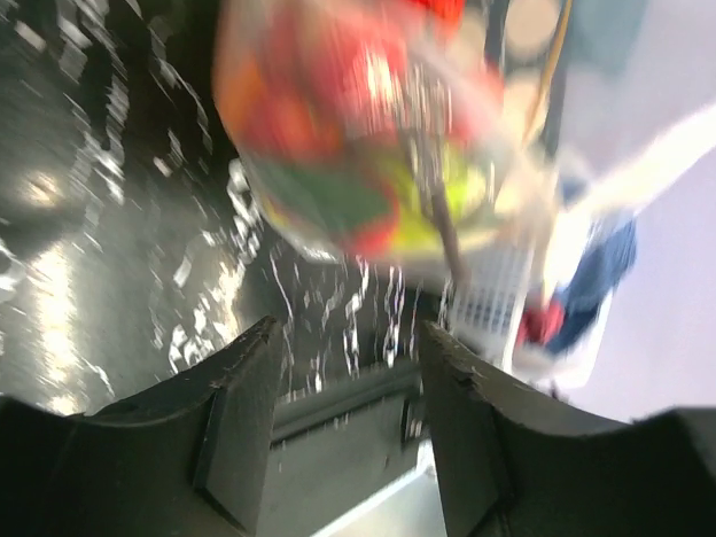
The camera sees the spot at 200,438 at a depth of 0.08 m.
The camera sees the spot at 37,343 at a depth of 0.26 m.
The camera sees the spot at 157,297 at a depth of 0.30 m.
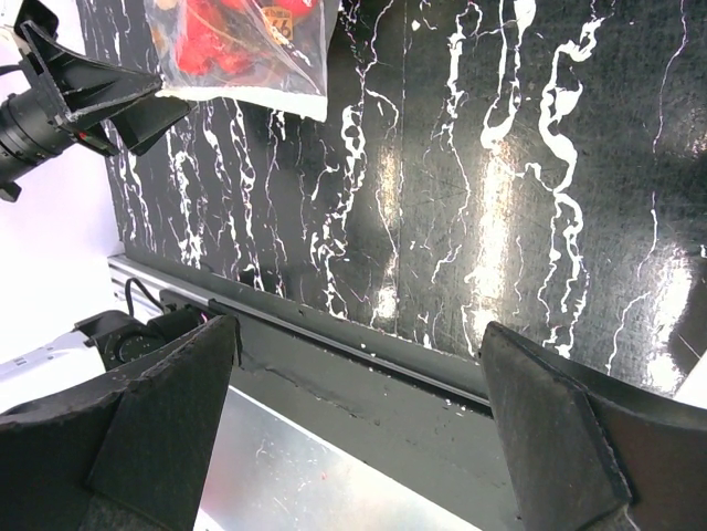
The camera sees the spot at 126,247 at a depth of 0.76 m.
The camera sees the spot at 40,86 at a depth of 0.37 m.
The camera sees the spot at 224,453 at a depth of 0.69 m.
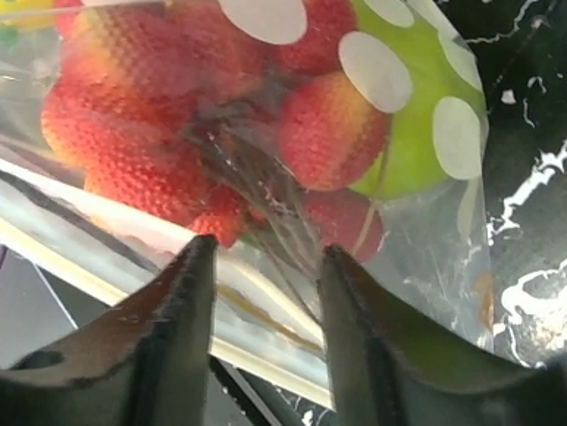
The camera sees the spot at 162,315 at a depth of 0.09 m.
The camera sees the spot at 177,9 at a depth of 0.16 m.
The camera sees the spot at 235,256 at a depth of 0.15 m.
